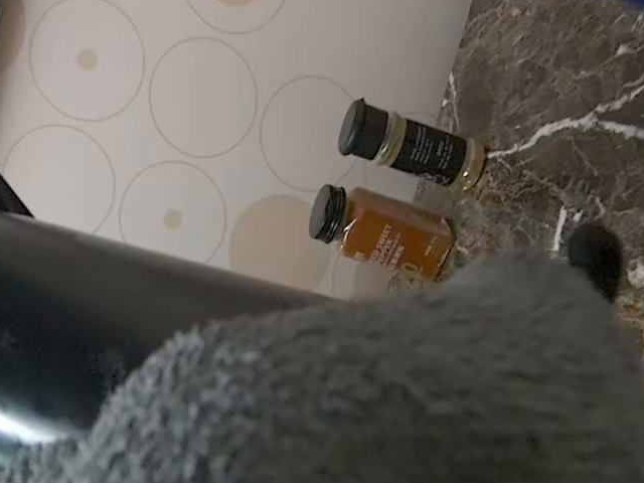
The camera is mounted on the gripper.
[request] What's the distance to the spot at (569,106) from the camera position? [centimeters] Round it. Just the number.
[reply] 46
[request] What's the distance to the spot at (145,28) from the camera position? [centimeters] Round it. Just the number.
[reply] 62
[request] What's the distance to the spot at (442,220) from the camera position? [centimeters] Round it. Just the number.
[reply] 56
[request] What's the distance to the spot at (14,4) from the camera position? [centimeters] Round it. Just the number.
[reply] 59
[request] What's the distance to the spot at (523,171) from the camera position? [centimeters] Round it. Just the number.
[reply] 49
[request] What's the distance to the spot at (21,397) from the camera position? [centimeters] Round it. Just the number.
[reply] 13
